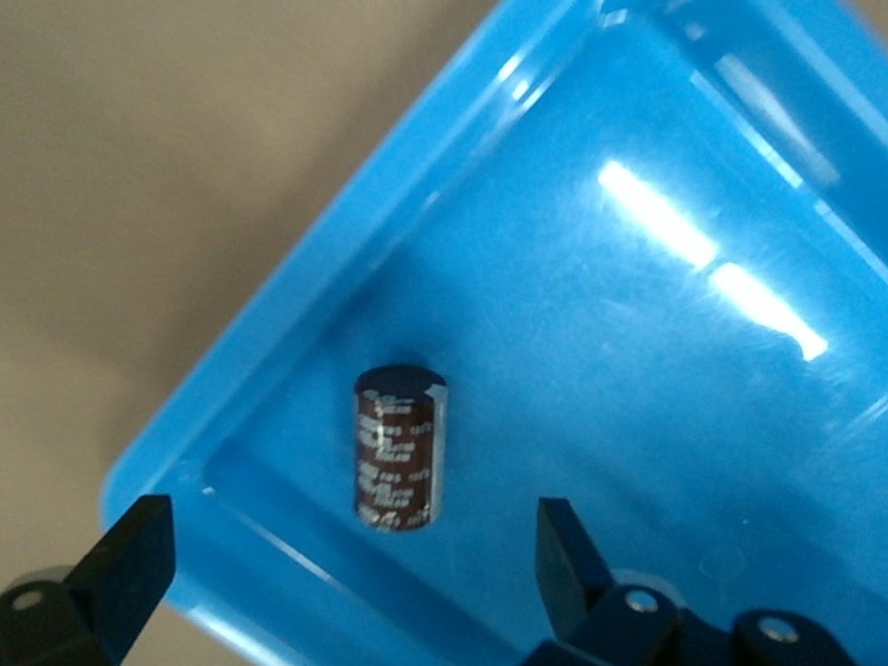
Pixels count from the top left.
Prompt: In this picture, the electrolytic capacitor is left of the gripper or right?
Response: right

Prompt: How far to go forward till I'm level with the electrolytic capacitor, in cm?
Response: 2

